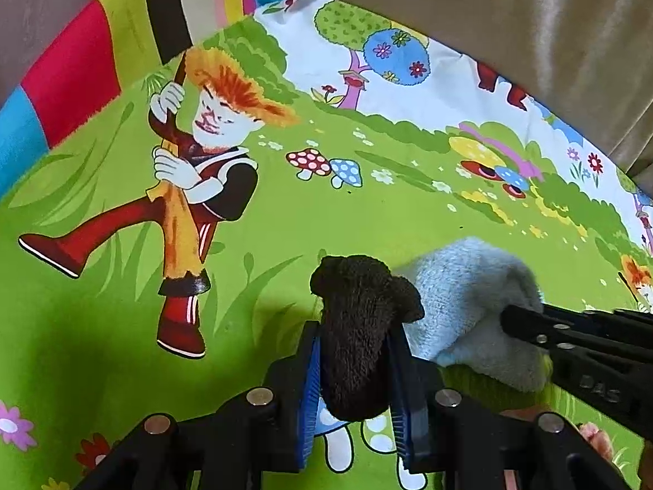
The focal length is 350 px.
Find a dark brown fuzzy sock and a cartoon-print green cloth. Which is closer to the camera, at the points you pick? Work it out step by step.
Dark brown fuzzy sock: at (359, 329), depth ≈ 10.1 cm
Cartoon-print green cloth: at (105, 301), depth ≈ 14.4 cm
Depths: 10.1 < 14.4
Answer: dark brown fuzzy sock
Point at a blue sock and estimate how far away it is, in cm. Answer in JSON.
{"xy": [468, 295], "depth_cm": 18.7}
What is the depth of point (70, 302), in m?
0.127
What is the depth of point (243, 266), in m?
0.196
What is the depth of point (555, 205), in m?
0.403
